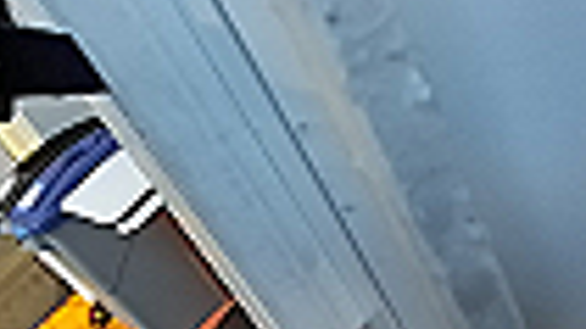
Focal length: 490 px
Does this frame include the grey box? Yep.
what is distance of the spot at (41,209) to the camera
Answer in m. Tell me briefly. Around 1.27 m.
Checking: how far is the spot at (19,197) from the spot at (13,315) in m? Tell me briefly. 1.05 m or so.
